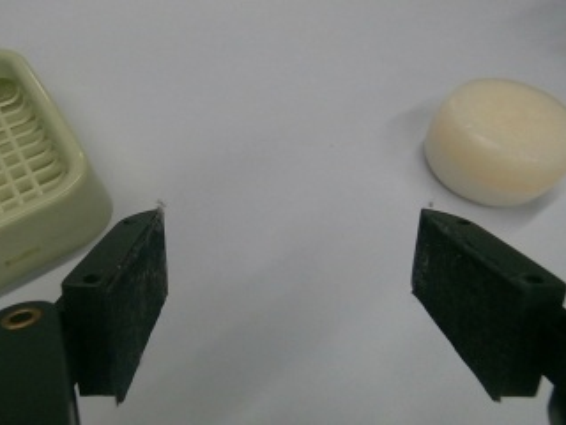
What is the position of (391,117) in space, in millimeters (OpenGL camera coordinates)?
(65, 57, -238)

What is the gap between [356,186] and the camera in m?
0.205

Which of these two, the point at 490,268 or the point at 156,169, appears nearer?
the point at 490,268

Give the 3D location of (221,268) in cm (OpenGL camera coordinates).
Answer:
(-2.8, -2.5, -17.0)

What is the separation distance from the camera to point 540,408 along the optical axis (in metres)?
0.142

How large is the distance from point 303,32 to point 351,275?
0.638 ft

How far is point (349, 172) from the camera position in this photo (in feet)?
0.688

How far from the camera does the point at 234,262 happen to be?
0.172 metres

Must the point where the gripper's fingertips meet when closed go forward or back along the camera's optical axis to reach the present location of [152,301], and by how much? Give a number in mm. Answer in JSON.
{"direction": "back", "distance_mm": 27}

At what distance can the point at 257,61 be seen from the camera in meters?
0.259

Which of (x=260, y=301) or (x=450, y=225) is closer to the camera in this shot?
(x=450, y=225)

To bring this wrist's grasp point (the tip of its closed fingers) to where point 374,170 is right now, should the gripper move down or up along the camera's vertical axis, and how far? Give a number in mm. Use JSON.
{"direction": "up", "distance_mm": 30}

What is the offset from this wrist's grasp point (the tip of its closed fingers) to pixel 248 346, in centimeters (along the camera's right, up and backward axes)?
(-1.3, -4.6, -3.8)

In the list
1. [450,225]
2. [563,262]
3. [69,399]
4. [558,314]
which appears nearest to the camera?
[69,399]

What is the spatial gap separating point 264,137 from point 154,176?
0.065 metres

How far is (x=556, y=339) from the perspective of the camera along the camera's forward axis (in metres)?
0.069

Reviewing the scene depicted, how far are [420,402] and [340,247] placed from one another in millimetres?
70

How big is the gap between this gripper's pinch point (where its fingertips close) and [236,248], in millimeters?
67

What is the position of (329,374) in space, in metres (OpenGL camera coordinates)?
(0.018, -0.062, -0.150)

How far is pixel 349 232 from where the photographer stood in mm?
188

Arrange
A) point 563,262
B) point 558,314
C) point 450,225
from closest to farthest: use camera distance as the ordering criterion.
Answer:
point 558,314 < point 450,225 < point 563,262

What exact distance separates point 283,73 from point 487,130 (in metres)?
0.128

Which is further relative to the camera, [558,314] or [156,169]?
[156,169]

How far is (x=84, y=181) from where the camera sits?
0.154 m

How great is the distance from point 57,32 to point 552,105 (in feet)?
1.013

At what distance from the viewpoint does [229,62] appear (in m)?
0.256

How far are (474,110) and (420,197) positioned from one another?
0.048m
